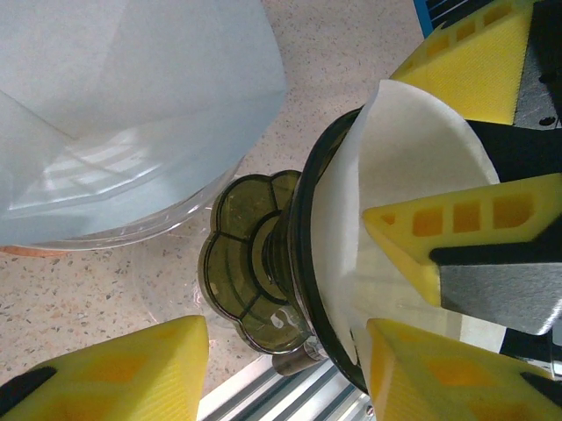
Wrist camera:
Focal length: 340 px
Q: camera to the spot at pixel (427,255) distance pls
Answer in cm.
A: It's roughly 10.0 centimetres from the lens.
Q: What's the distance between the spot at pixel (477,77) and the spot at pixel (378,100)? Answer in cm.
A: Estimated: 7.9 centimetres.
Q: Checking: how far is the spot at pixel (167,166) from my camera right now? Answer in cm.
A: Estimated at 9.9 centimetres.
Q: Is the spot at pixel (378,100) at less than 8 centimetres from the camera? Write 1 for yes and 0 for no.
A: 0
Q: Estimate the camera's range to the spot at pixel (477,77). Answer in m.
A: Approximately 0.148 metres.
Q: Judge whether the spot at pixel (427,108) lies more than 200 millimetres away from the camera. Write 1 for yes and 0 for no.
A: 0
